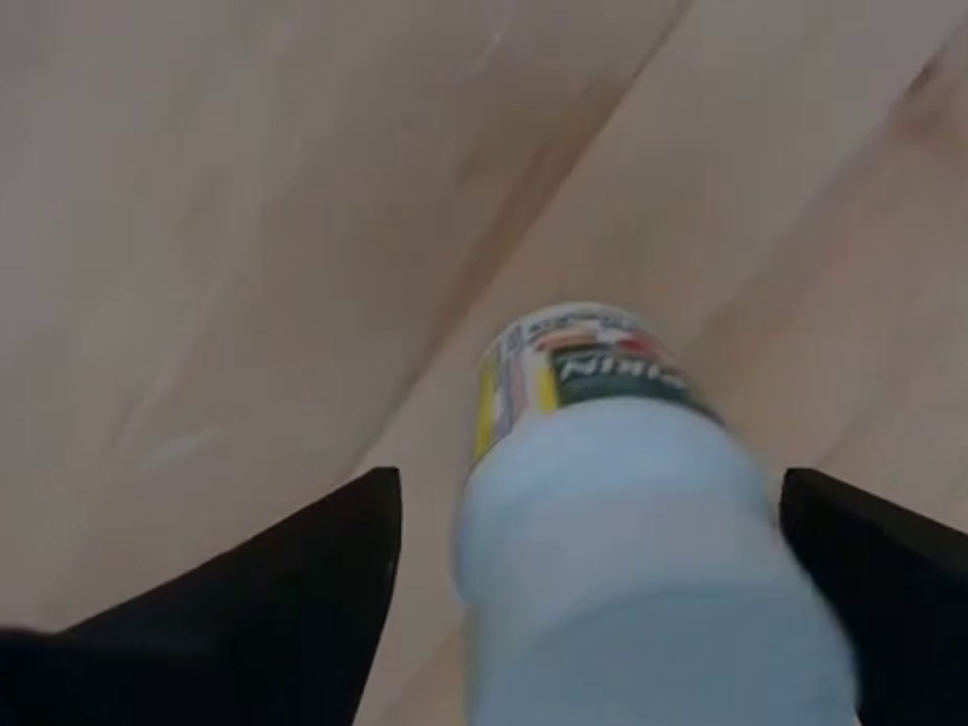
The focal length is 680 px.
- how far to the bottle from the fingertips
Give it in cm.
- 4cm
